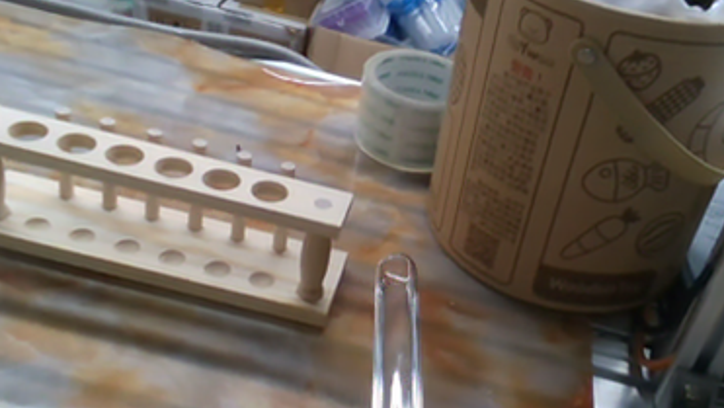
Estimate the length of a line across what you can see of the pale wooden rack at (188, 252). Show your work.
Actual size: about 9.2 cm
Opposite edges: (123, 276), (159, 132)
Size in the image = sqrt((159 - 123)^2 + (276 - 132)^2) = 148 px
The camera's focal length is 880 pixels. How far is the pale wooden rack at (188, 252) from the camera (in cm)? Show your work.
Depth = focal length * actual size / size in the image = 880 * 9.2 / 148 = 54.7 cm
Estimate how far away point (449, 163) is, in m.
0.61
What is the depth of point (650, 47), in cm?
48.0
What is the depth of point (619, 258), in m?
0.58
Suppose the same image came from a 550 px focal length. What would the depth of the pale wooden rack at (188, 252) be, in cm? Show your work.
Depth = focal length * actual size / size in the image = 550 * 9.2 / 148 = 34.2 cm
